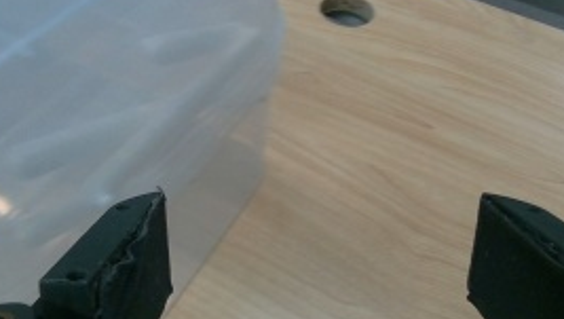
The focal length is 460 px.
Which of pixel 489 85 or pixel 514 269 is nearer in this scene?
pixel 514 269

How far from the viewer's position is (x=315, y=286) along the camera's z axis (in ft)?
0.839

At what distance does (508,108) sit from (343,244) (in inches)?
7.12

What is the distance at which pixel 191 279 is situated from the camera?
254 mm

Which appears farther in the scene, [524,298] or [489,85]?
[489,85]

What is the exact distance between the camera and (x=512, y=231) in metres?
0.083

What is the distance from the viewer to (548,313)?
0.242 ft

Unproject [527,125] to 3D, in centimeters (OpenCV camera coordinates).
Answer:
(18.2, -2.5, 34.4)

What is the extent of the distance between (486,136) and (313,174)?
0.438ft

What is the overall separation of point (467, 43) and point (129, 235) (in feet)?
1.269

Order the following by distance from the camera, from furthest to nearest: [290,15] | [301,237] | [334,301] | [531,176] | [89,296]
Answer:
[290,15]
[531,176]
[301,237]
[334,301]
[89,296]

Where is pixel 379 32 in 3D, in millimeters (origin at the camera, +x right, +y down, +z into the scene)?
(83, -108, 402)

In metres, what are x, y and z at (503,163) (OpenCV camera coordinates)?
(0.154, 0.003, 0.319)

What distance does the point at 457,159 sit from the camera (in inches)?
12.58

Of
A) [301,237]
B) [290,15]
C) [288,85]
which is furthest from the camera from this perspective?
[290,15]

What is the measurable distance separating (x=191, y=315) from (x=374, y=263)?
0.109 m

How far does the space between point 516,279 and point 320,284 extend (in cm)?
18.2

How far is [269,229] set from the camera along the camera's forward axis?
277 mm

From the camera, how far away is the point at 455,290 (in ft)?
0.849

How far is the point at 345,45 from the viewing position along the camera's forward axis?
389mm

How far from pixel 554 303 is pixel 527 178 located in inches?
10.63

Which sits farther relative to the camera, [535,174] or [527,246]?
[535,174]

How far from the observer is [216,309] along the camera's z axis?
244mm
